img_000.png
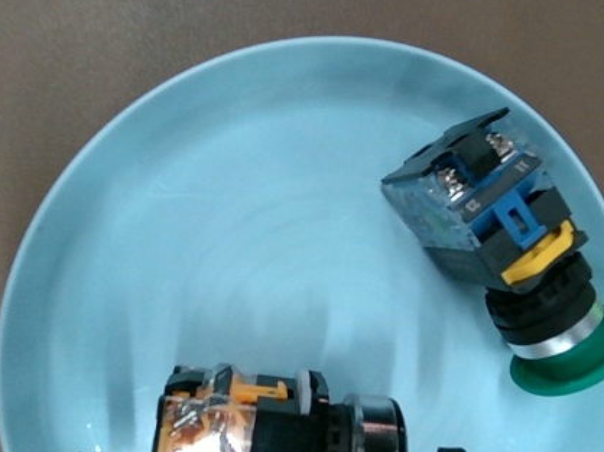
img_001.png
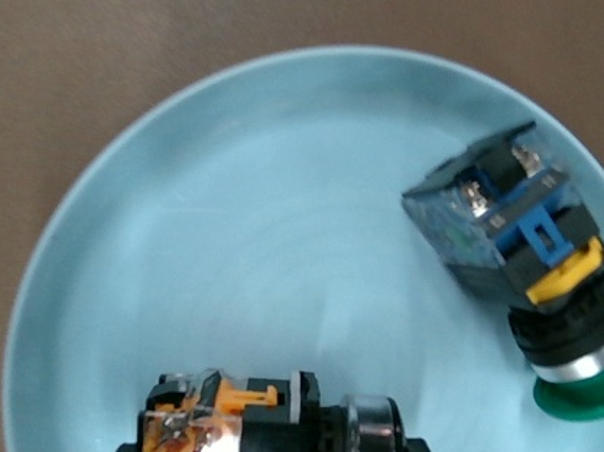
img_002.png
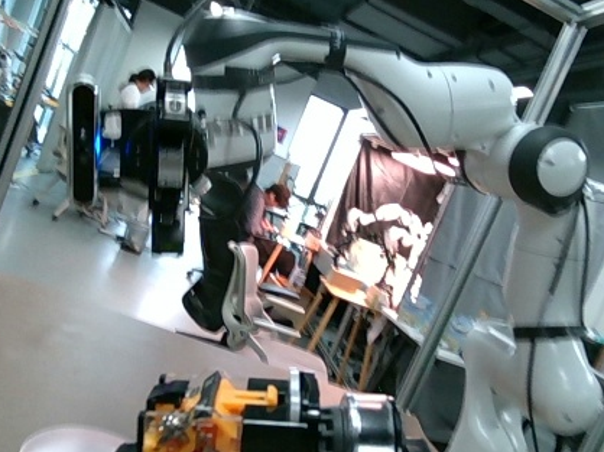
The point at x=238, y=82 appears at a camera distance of 52.7 centimeters.
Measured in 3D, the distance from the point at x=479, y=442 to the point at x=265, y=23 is 69.2 centimeters.
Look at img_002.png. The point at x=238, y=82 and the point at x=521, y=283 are 47.9 centimeters apart.
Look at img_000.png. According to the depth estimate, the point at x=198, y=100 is 15.5 centimeters from the camera.
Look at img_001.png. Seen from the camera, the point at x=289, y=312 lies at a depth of 16.7 centimeters.
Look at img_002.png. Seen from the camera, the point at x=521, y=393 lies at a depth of 78.6 centimeters.
